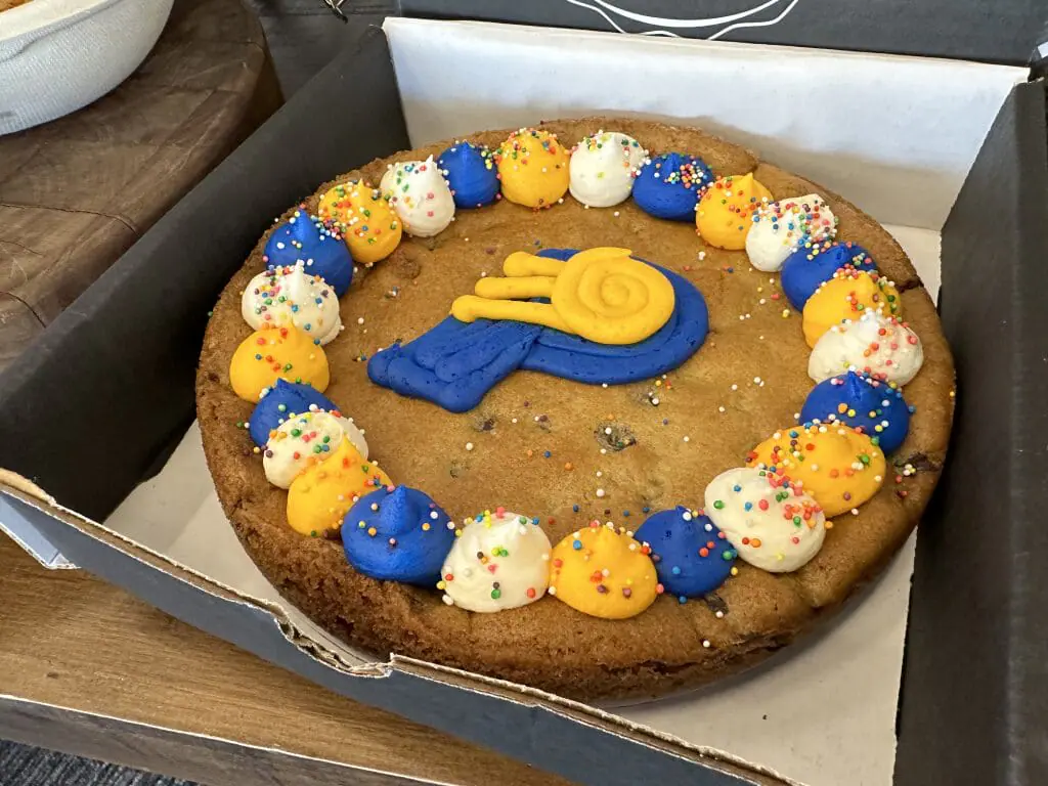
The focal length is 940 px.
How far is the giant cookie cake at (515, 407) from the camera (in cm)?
35.9
